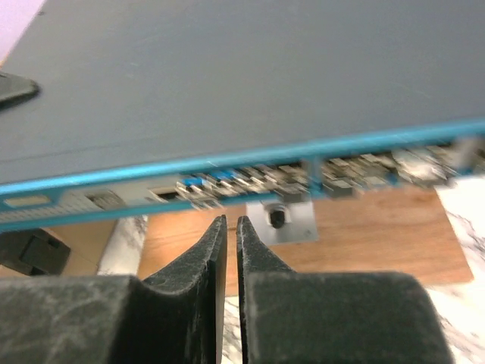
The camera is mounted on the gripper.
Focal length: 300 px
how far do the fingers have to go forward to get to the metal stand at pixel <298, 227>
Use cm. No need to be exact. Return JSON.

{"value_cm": 14}

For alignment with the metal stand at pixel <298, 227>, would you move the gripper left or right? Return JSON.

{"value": "right"}

